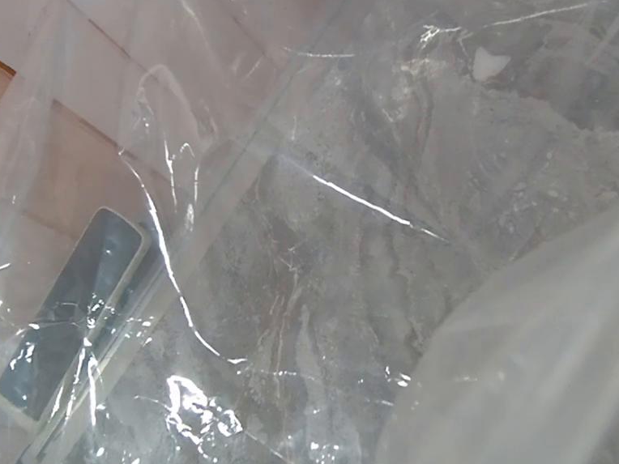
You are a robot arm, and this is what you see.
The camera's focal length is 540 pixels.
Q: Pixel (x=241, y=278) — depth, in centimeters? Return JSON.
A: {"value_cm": 29.6}
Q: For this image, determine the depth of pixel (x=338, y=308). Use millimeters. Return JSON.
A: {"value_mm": 252}
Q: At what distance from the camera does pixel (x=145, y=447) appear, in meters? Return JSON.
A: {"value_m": 0.290}
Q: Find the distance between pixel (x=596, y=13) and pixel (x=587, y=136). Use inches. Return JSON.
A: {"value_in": 2.4}
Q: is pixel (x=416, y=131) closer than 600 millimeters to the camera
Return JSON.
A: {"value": true}
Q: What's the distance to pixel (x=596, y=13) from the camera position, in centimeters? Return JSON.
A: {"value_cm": 23.1}
